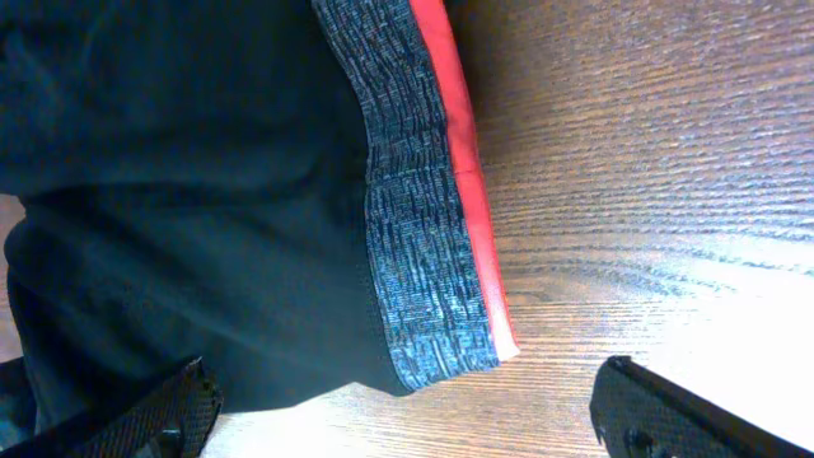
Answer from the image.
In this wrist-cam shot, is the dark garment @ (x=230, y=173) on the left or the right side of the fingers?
Left.
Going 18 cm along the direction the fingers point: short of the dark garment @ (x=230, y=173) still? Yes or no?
No.
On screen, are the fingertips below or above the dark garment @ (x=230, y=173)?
Below.
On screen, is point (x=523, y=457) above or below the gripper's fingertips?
Below.
